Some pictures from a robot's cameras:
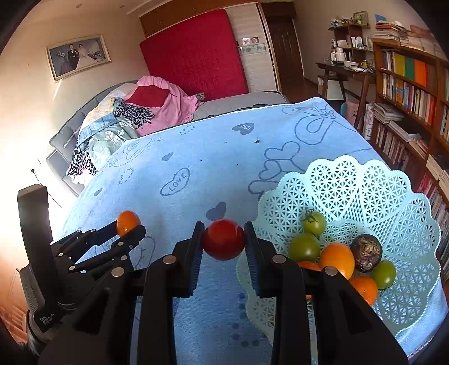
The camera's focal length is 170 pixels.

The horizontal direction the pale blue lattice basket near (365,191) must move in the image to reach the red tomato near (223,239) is left.
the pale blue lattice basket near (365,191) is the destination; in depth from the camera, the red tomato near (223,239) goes farther
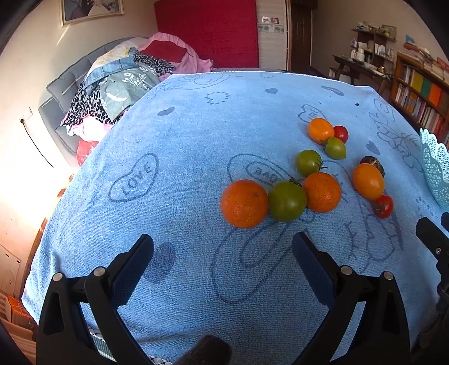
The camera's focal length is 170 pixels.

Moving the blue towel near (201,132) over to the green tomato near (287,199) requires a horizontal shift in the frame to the right.
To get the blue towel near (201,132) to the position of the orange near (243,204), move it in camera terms 0.04 m to the right, 0.09 m down and 0.11 m back.
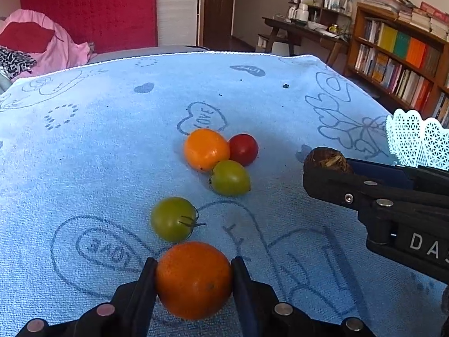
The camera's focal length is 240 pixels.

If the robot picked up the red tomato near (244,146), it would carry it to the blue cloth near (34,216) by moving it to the left in the frame.
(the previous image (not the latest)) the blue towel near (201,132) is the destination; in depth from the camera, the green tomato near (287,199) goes farther
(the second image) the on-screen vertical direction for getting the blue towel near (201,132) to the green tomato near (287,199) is down
